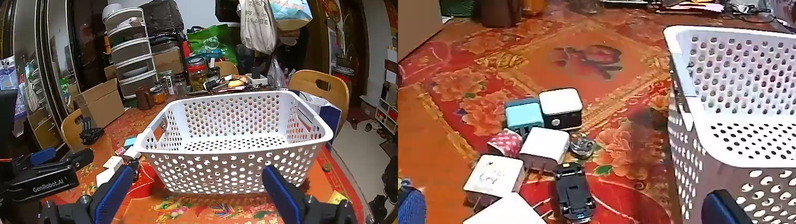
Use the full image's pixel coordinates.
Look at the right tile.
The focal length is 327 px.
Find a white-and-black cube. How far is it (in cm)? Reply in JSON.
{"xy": [561, 107], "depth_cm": 38.1}
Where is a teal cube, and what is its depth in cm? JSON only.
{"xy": [521, 112], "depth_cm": 37.7}
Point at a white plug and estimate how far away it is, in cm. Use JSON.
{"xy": [493, 175], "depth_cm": 30.1}
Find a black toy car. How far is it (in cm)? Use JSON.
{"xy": [572, 194], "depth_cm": 28.4}
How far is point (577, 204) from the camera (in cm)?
27.5
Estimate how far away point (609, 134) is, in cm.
38.6
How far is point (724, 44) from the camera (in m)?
0.339
